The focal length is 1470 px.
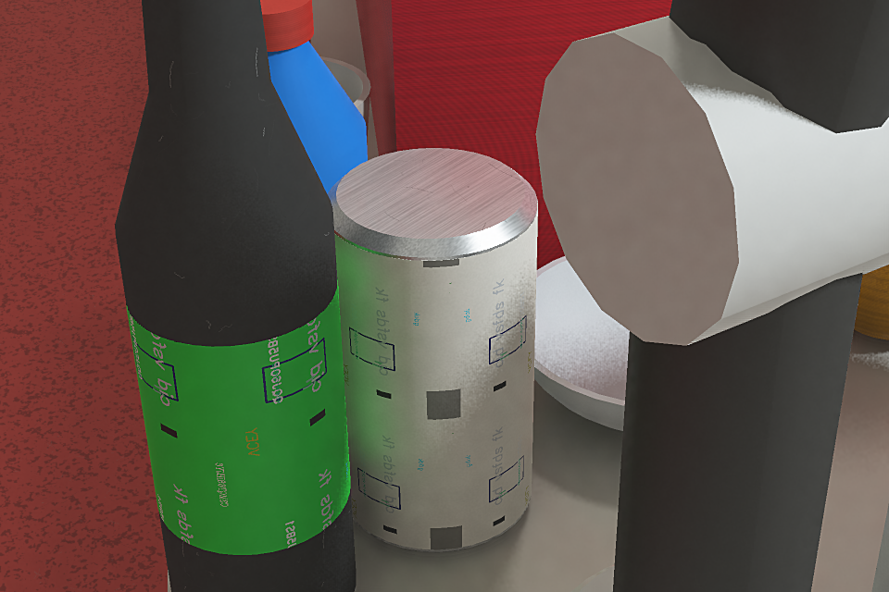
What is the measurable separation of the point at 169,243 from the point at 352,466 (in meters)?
0.132

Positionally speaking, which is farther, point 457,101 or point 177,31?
point 457,101

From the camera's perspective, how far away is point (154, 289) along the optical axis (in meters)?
0.392

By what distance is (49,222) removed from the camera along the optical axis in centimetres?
196.7

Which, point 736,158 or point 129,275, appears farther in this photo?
point 129,275

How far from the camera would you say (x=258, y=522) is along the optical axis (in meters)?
0.430

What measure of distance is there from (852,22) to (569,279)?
322 millimetres

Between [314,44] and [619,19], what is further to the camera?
[314,44]

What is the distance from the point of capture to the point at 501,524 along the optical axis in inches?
19.40

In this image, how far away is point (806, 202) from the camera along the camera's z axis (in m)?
0.289

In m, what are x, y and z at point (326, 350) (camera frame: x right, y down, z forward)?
(-0.033, 0.015, 0.417)

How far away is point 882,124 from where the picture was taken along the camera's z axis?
0.295 m

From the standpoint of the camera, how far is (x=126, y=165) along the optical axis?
2.103 meters

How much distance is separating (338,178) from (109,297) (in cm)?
136.1

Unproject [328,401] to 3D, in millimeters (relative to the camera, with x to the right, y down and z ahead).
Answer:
(-34, 31, 426)

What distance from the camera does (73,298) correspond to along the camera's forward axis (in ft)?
5.930

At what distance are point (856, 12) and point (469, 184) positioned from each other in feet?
0.643
